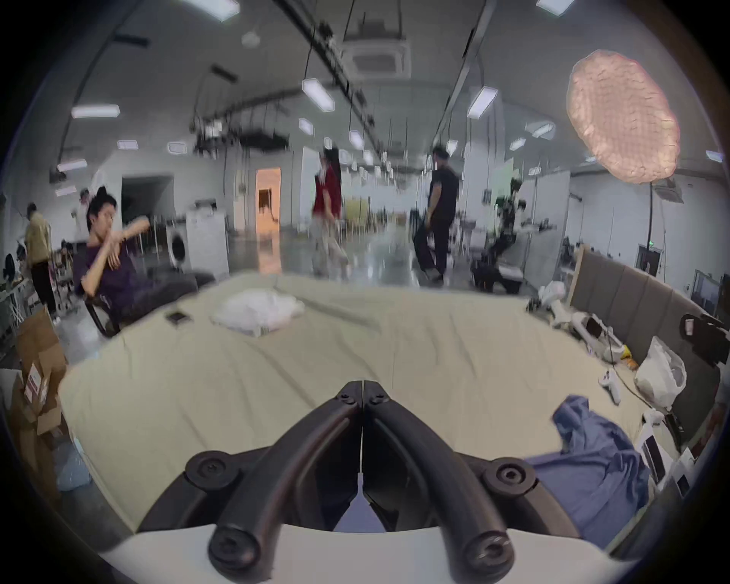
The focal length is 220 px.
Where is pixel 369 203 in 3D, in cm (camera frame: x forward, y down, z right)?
(646.7, -283.4, 12.6)

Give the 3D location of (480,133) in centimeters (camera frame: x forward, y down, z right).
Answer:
(421.7, -430.6, 308.9)

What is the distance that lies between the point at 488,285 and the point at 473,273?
10.60 inches

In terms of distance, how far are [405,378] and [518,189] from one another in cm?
285.4

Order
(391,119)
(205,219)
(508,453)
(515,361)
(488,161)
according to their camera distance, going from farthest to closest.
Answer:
(391,119) > (488,161) > (205,219) > (515,361) > (508,453)

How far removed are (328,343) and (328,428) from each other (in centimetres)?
48.5

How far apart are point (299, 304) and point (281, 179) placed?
22.904 feet

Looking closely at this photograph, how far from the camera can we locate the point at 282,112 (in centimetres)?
492.4

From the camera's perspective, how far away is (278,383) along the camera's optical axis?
389 mm

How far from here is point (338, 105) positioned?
4.983 metres

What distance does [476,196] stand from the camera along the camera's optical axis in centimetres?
480.7

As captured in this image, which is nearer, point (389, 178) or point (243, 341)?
point (243, 341)

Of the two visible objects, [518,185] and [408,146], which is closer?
[518,185]

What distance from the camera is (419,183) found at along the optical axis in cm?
617.5

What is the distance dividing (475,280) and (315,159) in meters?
6.090

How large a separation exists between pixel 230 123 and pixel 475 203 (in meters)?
7.594

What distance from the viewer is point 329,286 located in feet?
3.128

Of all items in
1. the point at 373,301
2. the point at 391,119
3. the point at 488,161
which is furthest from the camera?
the point at 391,119

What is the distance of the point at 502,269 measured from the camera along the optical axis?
2262mm

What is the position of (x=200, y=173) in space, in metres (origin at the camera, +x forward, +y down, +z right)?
(4.708, -3.687, -5.107)

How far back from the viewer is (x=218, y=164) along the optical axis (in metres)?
5.200

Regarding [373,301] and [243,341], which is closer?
[243,341]

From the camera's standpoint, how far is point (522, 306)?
862 mm
